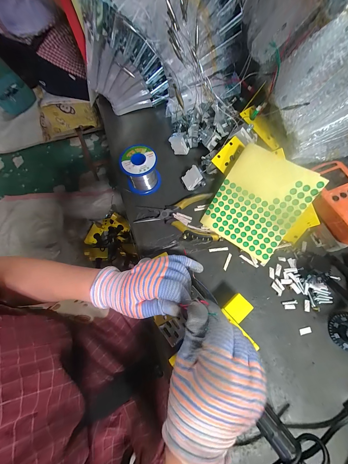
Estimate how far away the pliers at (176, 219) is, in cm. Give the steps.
Edge pixels: (135, 220), (206, 208)
Physical size parallel to the image plane ≈ 13.1 cm
Size in pixels = sqrt((206 - 135)^2 + (220 - 208)^2) = 72 px
Focal length ≈ 190 px
Distance from the camera = focal length * physical size / size in pixels = 190 * 13.1 / 72 = 34.6 cm
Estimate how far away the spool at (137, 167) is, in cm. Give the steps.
Edge pixels: (140, 145), (140, 195)
Physical size parallel to the image plane ≈ 9.4 cm
Size in pixels = 195 - 145 = 50 px
Distance from the camera = focal length * physical size / size in pixels = 190 * 9.4 / 50 = 35.7 cm
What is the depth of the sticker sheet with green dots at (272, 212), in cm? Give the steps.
Edge pixels: (289, 161), (233, 244)
Physical size parallel to the image plane ≈ 16.5 cm
Size in pixels = sqrt((289 - 233)^2 + (244 - 161)^2) = 100 px
Distance from the camera = focal length * physical size / size in pixels = 190 * 16.5 / 100 = 31.4 cm
